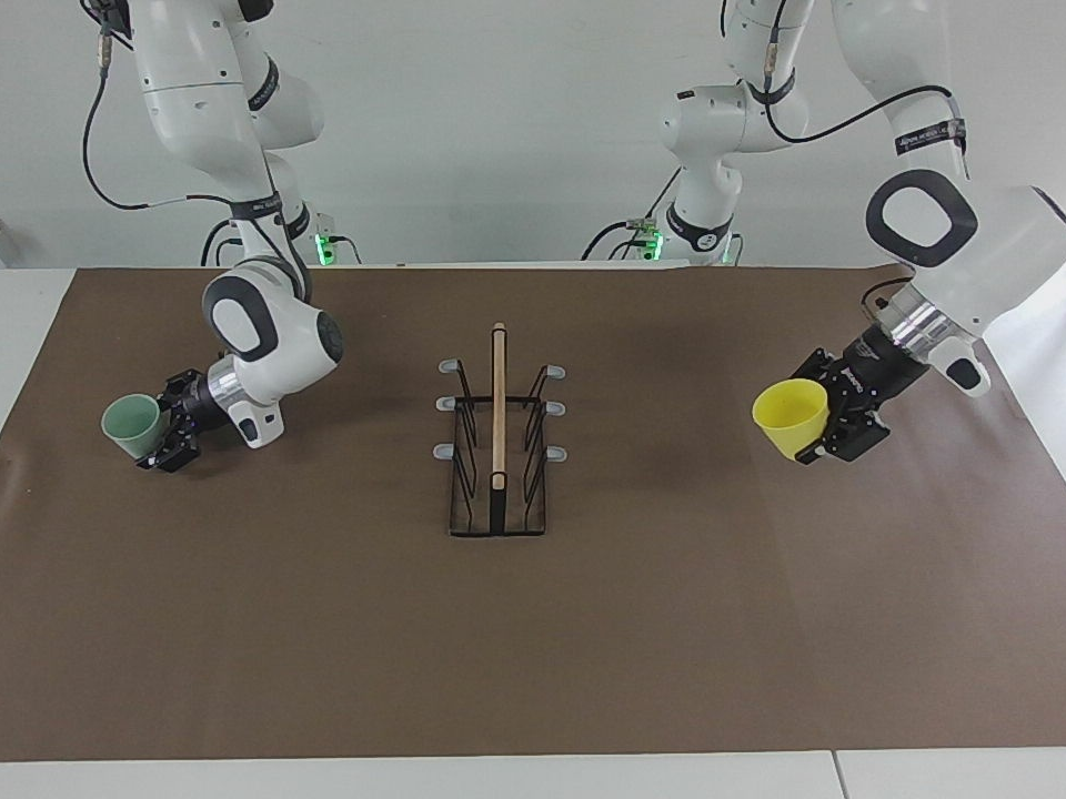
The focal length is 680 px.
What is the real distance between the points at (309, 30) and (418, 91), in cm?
26.9
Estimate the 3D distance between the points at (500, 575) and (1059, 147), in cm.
199.6
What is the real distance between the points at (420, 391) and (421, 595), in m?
0.332
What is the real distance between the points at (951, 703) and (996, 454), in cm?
41.3
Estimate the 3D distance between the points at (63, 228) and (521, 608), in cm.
175.2
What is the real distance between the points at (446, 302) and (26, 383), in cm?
68.2
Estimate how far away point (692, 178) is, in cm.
122.3
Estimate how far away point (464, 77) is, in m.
1.599
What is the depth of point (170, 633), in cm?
85.8
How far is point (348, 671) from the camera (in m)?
0.837
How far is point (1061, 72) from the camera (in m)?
1.660
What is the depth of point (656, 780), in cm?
77.2
